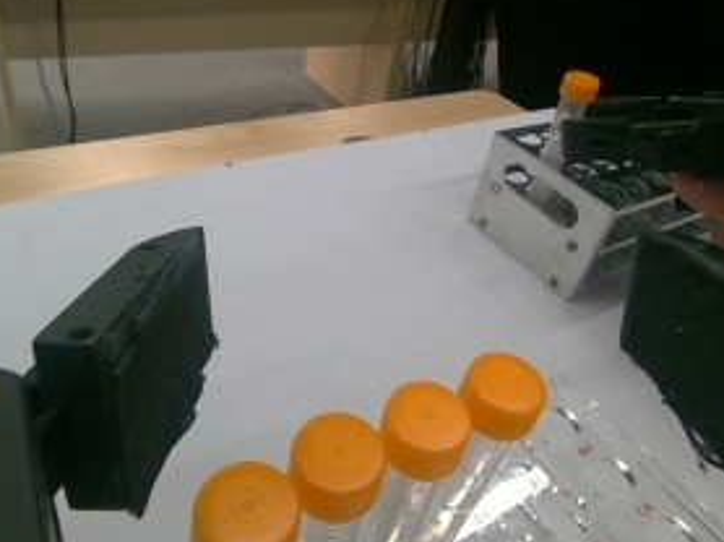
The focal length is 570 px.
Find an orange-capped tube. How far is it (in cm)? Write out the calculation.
Position in the image: (246, 512)
Endpoints: (194, 513), (298, 513)
Span in pixels = 298 − 194 = 104 px
True span ≈ 2.0 cm
Depth = focal length × true span / span in pixels = 570 × 2.0 / 104 = 11.0 cm
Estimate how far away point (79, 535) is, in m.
0.211
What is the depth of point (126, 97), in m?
2.019
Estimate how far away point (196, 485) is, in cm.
23.4
